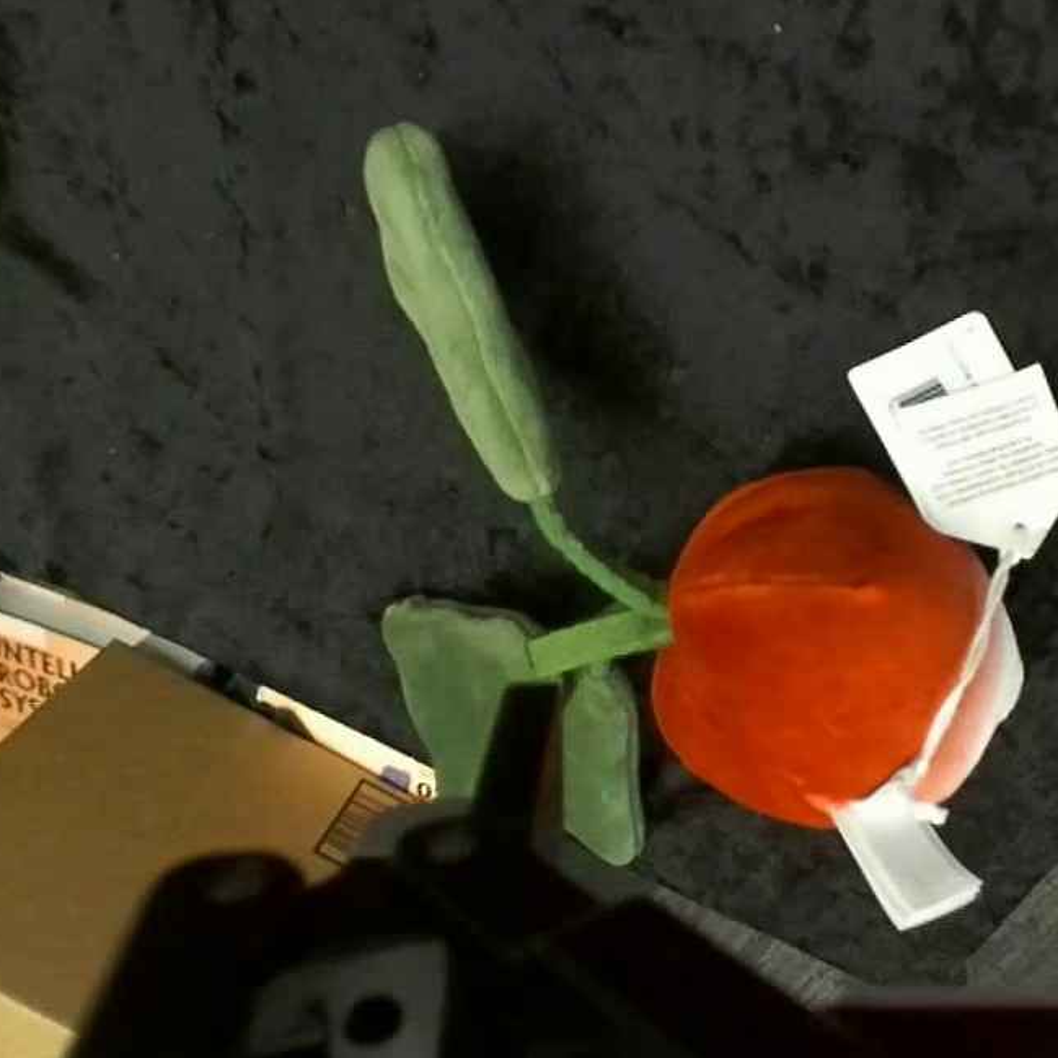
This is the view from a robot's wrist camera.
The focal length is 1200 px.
- To get the white tag at pixel 918,879 out of the picture by the shortest sideways route, do I slide it right or left?
- right
- If this image were projected onto a see-through screen, is the white tag at pixel 918,879 on the right or left for viewers behind the screen?
- left
